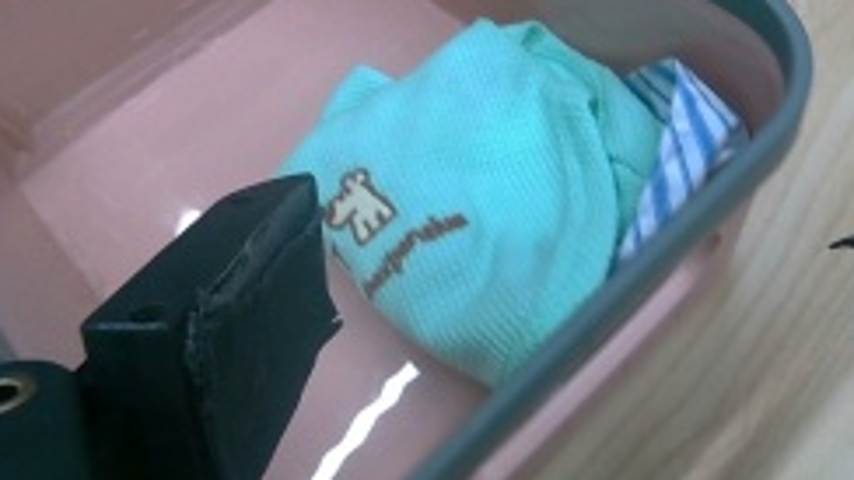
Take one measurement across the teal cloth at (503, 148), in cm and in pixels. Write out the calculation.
Real span ~ 10.4 cm
Endpoints: (366, 293), (588, 60)
Apparent span = sqrt((588 - 366)**2 + (293 - 60)**2) = 322 px
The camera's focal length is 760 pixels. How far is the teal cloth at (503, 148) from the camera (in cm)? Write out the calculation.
Distance from the camera = focal length * real span / apparent span = 760 * 10.4 / 322 = 24.5 cm
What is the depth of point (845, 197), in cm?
26.2
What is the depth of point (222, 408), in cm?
7.5
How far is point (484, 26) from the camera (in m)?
0.261
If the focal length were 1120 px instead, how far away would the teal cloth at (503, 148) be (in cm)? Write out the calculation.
Distance from the camera = focal length * real span / apparent span = 1120 * 10.4 / 322 = 36.2 cm
